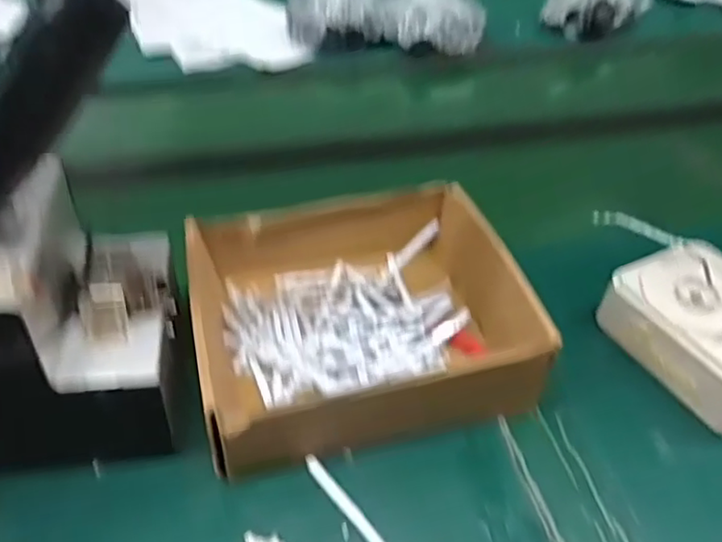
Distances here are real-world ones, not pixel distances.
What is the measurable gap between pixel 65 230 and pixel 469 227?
0.280 m

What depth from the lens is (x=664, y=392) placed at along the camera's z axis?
0.468 m

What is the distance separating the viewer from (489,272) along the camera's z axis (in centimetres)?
46.8

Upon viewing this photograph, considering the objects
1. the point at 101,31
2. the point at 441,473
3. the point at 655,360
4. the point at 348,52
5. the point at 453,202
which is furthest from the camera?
the point at 348,52

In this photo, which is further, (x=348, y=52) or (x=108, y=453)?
(x=348, y=52)

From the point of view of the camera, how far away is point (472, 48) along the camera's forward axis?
0.868 metres

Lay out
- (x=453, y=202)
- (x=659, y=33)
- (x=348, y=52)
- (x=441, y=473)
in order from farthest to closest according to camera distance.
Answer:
1. (x=659, y=33)
2. (x=348, y=52)
3. (x=453, y=202)
4. (x=441, y=473)

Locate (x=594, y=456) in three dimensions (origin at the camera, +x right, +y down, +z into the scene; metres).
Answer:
(0.147, 0.117, 0.418)

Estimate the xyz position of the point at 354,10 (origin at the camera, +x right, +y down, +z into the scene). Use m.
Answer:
(-0.009, -0.344, 0.857)

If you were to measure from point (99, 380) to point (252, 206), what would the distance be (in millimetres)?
664

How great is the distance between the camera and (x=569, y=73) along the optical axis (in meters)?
0.970

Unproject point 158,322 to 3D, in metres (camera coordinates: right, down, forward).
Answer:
(-0.121, 0.030, 0.378)

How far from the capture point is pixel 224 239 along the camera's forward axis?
3.049ft

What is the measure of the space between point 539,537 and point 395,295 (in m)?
0.198

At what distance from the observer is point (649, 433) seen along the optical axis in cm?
43.2

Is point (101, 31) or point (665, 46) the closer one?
point (101, 31)

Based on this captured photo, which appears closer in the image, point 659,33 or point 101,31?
point 101,31

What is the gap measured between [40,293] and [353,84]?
658 millimetres

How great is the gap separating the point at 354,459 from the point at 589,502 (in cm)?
14.4

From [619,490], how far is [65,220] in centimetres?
37.5

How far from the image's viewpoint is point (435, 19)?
0.853 metres

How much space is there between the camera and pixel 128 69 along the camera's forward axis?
34.19 inches

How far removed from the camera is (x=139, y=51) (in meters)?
0.868
